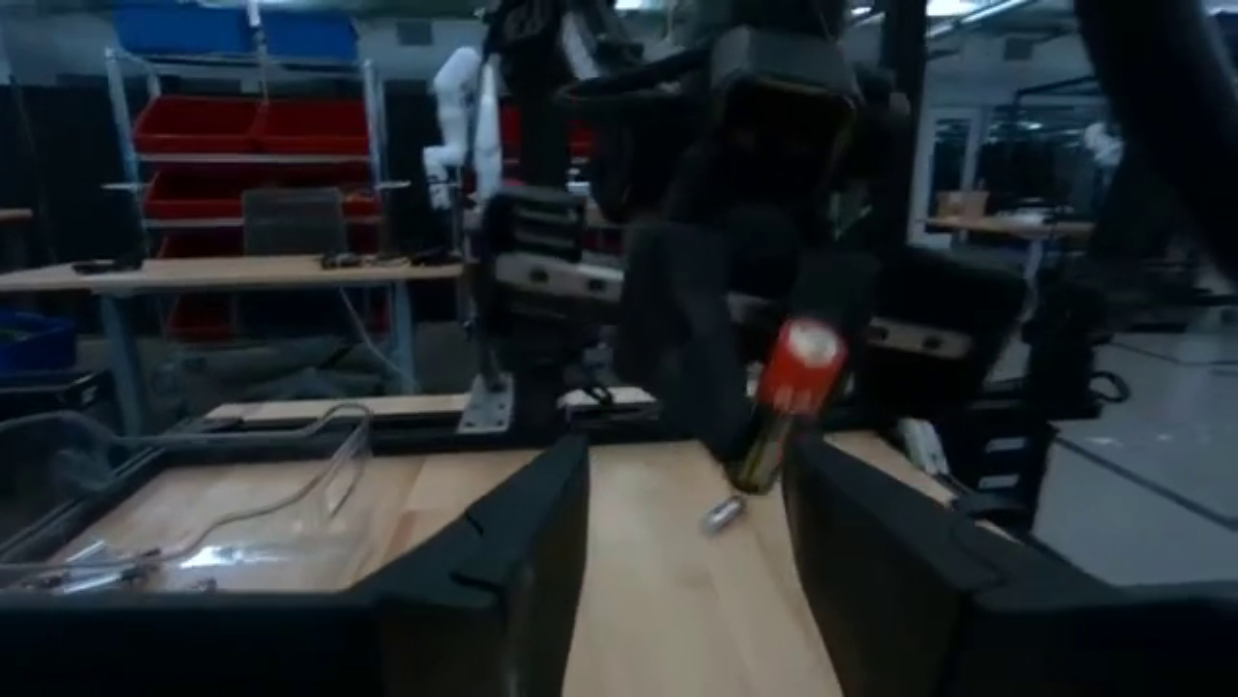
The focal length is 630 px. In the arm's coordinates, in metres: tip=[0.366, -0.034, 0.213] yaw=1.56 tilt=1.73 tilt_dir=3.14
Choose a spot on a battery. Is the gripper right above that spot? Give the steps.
Battery: pixel (784, 388)
Spot straight below the gripper: below the image
Offset right in the image: about 0.029 m
Offset up in the image: about 0.048 m
Image right, in the arm's axes = (cos(yaw), sin(yaw)) = (cos(1.56), sin(1.56)) = (0.011, 1.000)
Image up, in the arm's axes = (-sin(yaw), cos(yaw)) = (-1.000, 0.011)
Move = offset right * image right + offset up * image up = 0.029 * (0.011, 1.000) + 0.048 * (-1.000, 0.011) = (-0.048, 0.030) m
Goal = tip + move = (0.366, -0.034) + (-0.048, 0.030) = (0.318, -0.004) m
Distance to move = sqrt((-0.048)^2 + 0.030^2) = 0.057 m
Lined up (within 0.02 m)? 0.057 >= 0.02, so no
